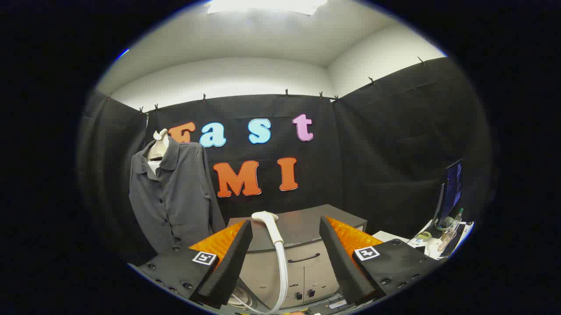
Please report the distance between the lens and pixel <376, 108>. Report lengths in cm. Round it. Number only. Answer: 96
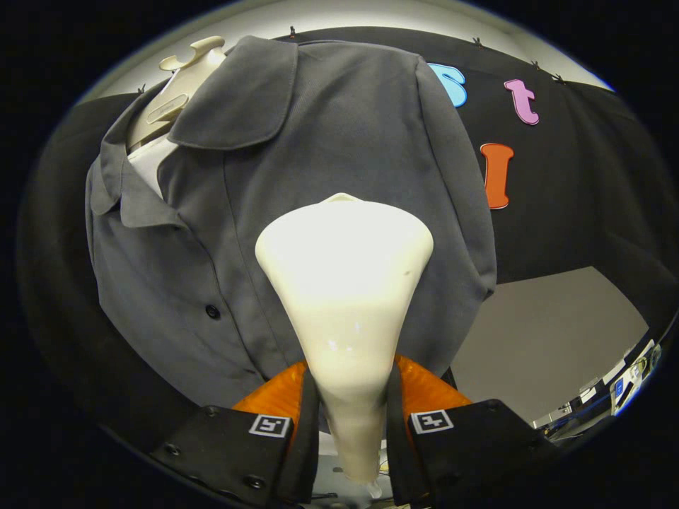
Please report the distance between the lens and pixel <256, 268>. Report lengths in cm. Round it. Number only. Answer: 17
